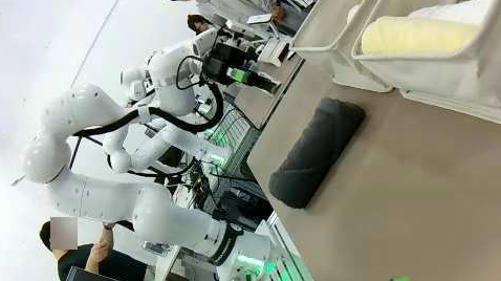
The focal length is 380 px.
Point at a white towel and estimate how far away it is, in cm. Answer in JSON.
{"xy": [457, 9], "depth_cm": 42.4}
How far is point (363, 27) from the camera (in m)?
0.557
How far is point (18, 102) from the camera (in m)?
3.928
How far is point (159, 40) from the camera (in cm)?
464.7
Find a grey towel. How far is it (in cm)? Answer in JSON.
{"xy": [318, 151], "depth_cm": 66.2}
